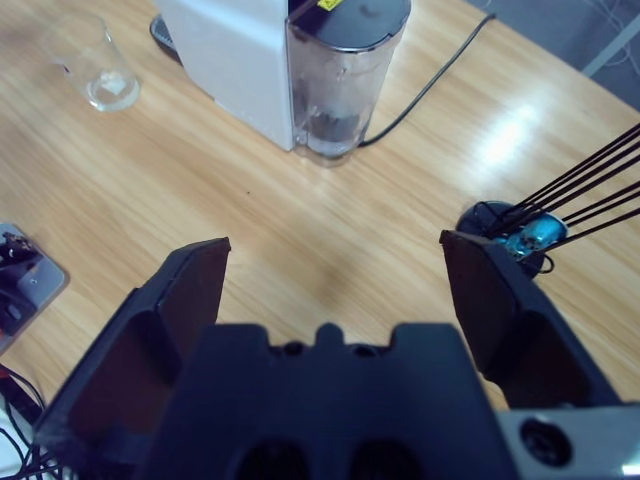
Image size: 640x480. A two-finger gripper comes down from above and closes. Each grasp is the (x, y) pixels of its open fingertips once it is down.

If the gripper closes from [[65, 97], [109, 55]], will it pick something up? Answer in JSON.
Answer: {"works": false, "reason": "slips"}

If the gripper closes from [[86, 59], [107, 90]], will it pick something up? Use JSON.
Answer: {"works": true}

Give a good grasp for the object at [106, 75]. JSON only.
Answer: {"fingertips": [[70, 87], [128, 54]]}

